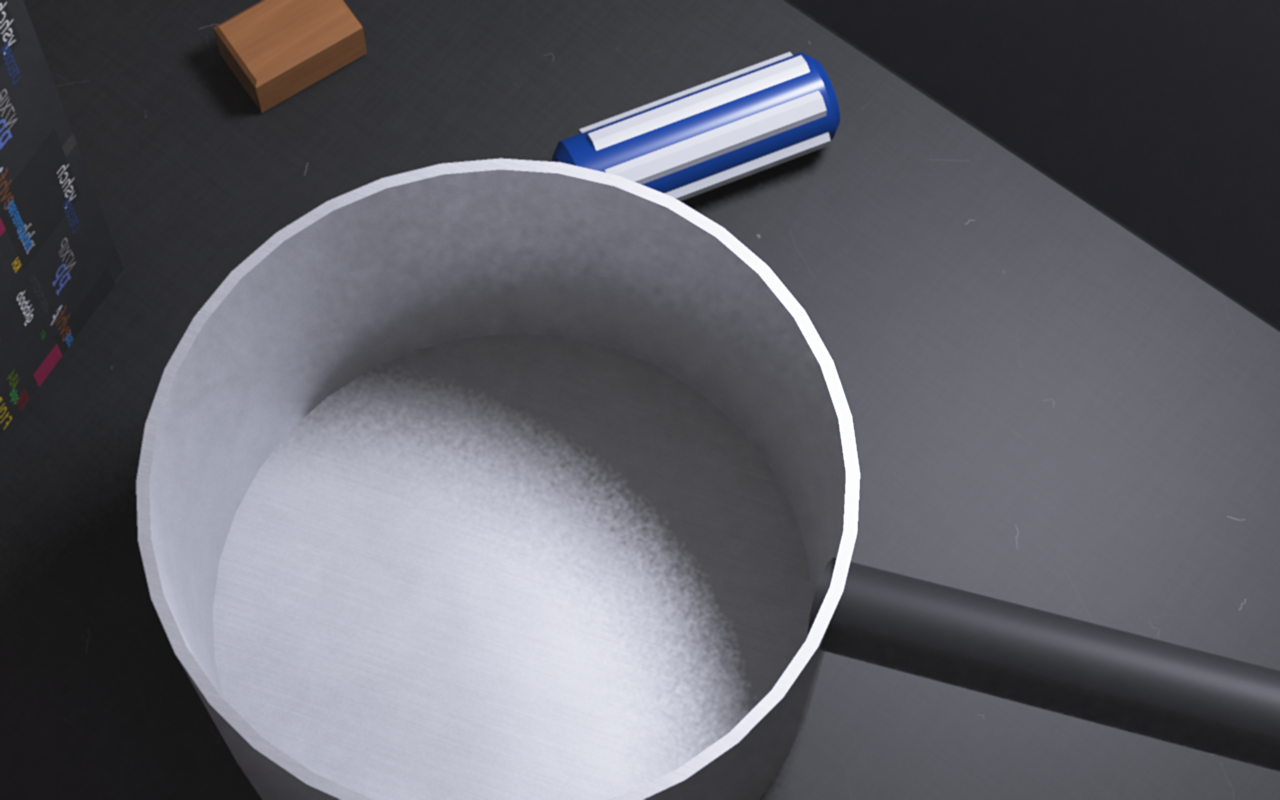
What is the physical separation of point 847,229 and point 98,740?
0.818 ft

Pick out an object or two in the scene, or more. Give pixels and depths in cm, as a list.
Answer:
- screwdriver [714, 129]: 78.1 cm

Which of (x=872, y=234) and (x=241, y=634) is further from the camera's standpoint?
(x=872, y=234)

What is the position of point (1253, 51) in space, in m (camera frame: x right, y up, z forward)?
(0.227, 0.129, 1.047)

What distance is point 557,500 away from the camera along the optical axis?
0.76m

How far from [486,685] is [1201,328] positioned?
222mm

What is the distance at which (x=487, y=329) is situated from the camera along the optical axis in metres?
0.78

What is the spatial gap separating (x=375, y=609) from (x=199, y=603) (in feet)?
0.16

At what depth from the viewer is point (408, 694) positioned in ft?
2.43

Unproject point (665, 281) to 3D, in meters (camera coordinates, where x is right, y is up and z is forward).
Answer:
(0.007, 0.031, 0.730)

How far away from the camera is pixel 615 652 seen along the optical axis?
0.74m

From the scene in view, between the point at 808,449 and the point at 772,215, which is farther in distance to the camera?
the point at 772,215

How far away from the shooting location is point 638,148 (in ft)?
2.55

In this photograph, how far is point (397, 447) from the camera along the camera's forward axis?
767 mm

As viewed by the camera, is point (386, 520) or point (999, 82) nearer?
point (386, 520)

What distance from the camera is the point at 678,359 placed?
0.77 m

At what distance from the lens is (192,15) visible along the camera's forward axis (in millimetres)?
826

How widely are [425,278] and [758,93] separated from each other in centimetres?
11.2
